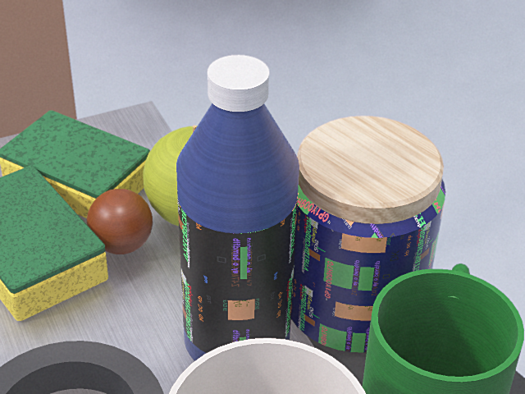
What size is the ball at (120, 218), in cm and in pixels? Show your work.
True span: about 4.1 cm
Edges: (103, 194), (140, 246)
Apparent span = sqrt((140 - 103)^2 + (246 - 194)^2) = 64 px
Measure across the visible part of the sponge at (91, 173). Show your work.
True span: about 9.7 cm
Edges: (9, 140), (138, 192)
Apparent span = sqrt((138 - 9)^2 + (192 - 140)^2) = 139 px
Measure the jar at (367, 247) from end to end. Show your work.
True span: about 13.8 cm
Edges: (364, 351), (373, 117)
Apparent span = sqrt((373 - 364)^2 + (351 - 117)^2) = 234 px
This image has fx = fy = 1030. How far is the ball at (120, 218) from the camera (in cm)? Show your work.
Depth = focal length * true span / apparent span = 1030 * 4.1 / 64 = 66.0 cm
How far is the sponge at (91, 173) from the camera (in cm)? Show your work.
Depth = focal length * true span / apparent span = 1030 * 9.7 / 139 = 71.9 cm
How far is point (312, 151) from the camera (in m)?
0.571
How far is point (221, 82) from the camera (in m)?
0.493
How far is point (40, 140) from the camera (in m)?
0.720
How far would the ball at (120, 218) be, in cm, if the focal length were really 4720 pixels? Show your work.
Depth = focal length * true span / apparent span = 4720 * 4.1 / 64 = 302.4 cm
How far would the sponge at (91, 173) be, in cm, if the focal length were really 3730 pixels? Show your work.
Depth = focal length * true span / apparent span = 3730 * 9.7 / 139 = 260.3 cm
